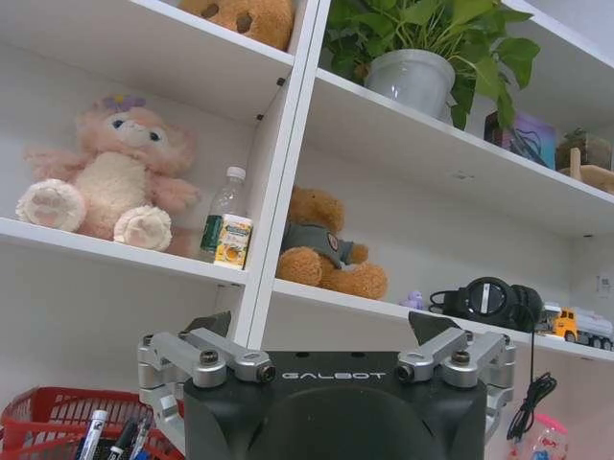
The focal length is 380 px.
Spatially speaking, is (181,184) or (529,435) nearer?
(181,184)

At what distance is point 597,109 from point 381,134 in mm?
779

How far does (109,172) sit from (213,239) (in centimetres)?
18.6

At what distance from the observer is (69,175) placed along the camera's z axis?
558 millimetres

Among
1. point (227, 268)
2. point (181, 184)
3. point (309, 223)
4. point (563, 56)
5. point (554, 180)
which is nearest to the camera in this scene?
point (227, 268)

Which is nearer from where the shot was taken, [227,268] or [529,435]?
[227,268]

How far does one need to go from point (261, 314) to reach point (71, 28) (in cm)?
53.9

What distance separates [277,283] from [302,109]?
272mm

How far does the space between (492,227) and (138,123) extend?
90.8cm

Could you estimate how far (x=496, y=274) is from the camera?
101.1 centimetres

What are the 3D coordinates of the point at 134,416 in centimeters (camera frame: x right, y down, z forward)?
(-28.9, 31.6, 63.6)

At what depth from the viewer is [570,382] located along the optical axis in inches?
40.91

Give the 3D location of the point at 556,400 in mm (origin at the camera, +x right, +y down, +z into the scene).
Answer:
(695, 461, 1019)

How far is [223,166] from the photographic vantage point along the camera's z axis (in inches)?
30.41

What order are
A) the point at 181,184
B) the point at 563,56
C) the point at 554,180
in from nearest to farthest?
the point at 181,184 → the point at 554,180 → the point at 563,56

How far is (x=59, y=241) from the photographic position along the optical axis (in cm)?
44.0

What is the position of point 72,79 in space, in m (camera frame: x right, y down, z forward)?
(-0.429, -0.285, 0.690)

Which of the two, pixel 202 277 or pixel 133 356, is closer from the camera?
pixel 202 277

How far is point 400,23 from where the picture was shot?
0.616m

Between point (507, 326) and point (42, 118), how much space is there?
3.082 ft

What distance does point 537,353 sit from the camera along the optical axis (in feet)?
3.305

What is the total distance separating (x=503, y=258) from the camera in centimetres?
102.7

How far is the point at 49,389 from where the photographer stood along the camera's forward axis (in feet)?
1.951
